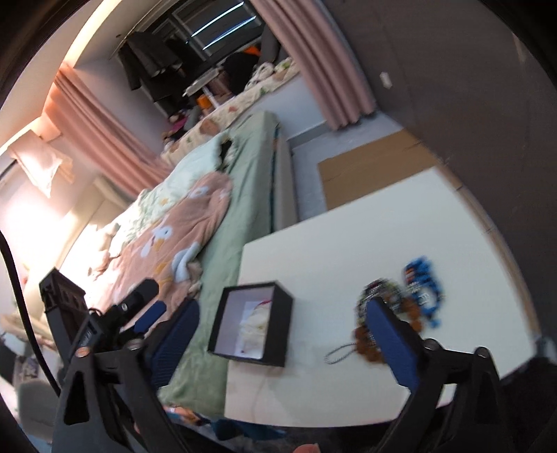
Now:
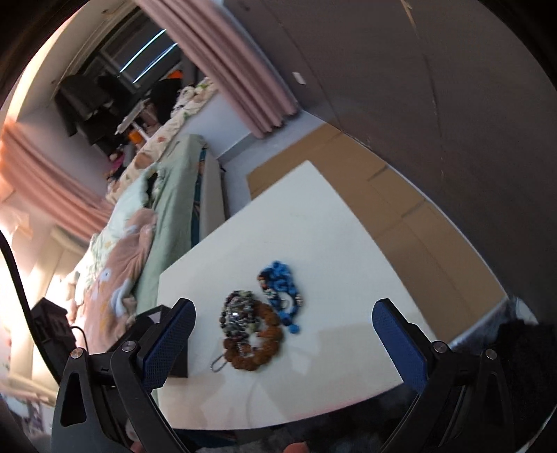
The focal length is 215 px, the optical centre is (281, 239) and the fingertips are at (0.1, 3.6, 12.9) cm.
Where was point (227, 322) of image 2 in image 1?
[364, 311]
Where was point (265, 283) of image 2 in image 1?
[412, 276]
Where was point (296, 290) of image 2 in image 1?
[438, 288]
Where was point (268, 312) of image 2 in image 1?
[412, 306]
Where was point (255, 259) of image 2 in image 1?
[380, 251]
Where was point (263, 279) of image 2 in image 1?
[413, 272]
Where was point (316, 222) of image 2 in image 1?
[450, 229]
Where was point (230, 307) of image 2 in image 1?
[373, 295]
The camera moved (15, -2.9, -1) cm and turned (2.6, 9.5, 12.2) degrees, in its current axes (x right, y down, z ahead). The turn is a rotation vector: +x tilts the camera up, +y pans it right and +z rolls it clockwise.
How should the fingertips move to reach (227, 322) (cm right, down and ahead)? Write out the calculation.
Same point in image 1: (364, 311)
Lens distortion: too large to triangulate
Depth by eye ≈ 25.7 cm
Right of the camera ≈ -7.0 cm
Down from the camera ≈ 10.7 cm
Offset = (right, down, depth) − fingertips = (-7.0, 10.7, 25.7) − (0.1, 3.6, 12.9) = (-7.1, 7.1, 12.8) cm
Between the fingers? no
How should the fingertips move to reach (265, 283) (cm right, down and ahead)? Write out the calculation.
Same point in image 1: (412, 276)
Lens distortion: too large to triangulate
Depth by eye ≈ 26.1 cm
Right of the camera = (x − centre x) × depth ÷ focal length = (265 − 281) × 26.1 ÷ 215 = -1.9 cm
Down from the camera = (y − centre y) × depth ÷ focal length = (283 − 239) × 26.1 ÷ 215 = 5.3 cm
Offset = (right, down, depth) − fingertips = (-1.9, 5.3, 26.1) − (0.1, 3.6, 12.9) = (-2.0, 1.7, 13.2) cm
Between the fingers? no
